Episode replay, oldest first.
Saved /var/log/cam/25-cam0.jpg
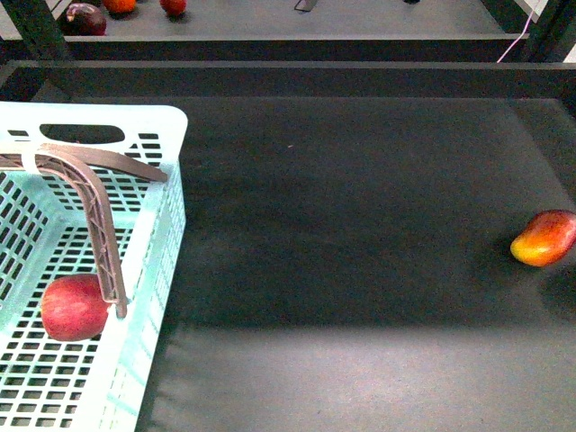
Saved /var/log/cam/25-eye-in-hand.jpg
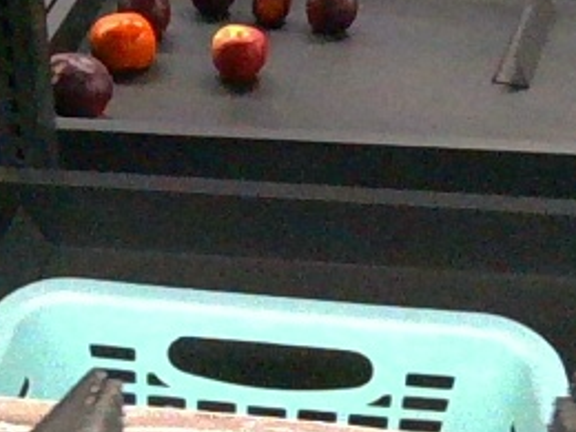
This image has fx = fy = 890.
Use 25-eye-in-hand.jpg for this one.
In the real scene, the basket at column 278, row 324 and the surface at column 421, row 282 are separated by 383 millimetres, point to point.
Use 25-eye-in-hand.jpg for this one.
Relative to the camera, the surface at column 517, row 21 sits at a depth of 1460 millimetres.
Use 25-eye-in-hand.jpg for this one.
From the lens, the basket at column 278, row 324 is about 450 millimetres away.
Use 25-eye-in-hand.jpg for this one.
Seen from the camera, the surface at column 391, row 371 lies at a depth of 456 millimetres.
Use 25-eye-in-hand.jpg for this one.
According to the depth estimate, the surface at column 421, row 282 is 812 millimetres from the camera.
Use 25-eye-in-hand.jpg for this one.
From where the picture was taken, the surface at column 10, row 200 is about 810 millimetres away.
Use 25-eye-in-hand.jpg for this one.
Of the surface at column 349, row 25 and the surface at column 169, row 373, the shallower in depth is the surface at column 169, row 373.
